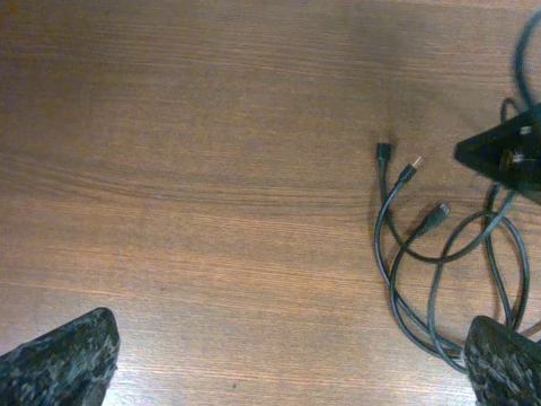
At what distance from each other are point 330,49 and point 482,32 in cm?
18.5

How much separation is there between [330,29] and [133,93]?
251mm

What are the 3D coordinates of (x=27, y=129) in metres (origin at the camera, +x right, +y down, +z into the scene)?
(-0.289, -0.088, 0.458)

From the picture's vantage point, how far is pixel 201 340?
39.2 cm

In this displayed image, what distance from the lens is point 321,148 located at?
0.415m

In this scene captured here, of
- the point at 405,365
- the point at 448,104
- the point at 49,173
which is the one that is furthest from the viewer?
the point at 49,173

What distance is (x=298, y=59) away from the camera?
43.8cm

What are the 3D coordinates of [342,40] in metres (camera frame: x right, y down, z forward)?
(0.087, -0.197, 0.437)

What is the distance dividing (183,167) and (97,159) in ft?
0.336

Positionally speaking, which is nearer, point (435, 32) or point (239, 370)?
point (239, 370)

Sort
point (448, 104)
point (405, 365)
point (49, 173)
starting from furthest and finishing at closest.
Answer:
point (49, 173) > point (448, 104) > point (405, 365)

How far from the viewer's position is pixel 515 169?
255mm

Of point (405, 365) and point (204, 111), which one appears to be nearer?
point (405, 365)

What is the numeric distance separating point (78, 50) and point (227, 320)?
1.236 ft

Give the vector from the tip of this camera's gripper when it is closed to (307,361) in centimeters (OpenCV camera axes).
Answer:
(3.2, 13.0, 28.1)

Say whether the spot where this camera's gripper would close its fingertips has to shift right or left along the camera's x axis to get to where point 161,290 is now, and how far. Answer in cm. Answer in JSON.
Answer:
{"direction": "left", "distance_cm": 12.3}

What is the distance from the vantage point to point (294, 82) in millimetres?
433

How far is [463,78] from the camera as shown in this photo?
1.352 feet

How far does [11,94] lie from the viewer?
0.469 metres

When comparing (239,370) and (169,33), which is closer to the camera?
(239,370)

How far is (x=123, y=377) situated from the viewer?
0.394 meters

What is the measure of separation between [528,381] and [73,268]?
0.444m

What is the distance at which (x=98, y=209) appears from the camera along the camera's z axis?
0.430 meters

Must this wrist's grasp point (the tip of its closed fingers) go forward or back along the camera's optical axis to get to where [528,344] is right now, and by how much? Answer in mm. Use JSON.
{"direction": "back", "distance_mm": 23}

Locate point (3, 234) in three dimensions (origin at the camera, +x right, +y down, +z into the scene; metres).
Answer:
(-0.301, 0.035, 0.436)

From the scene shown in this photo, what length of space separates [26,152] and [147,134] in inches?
5.71

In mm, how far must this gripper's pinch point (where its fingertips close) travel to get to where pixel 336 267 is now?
304
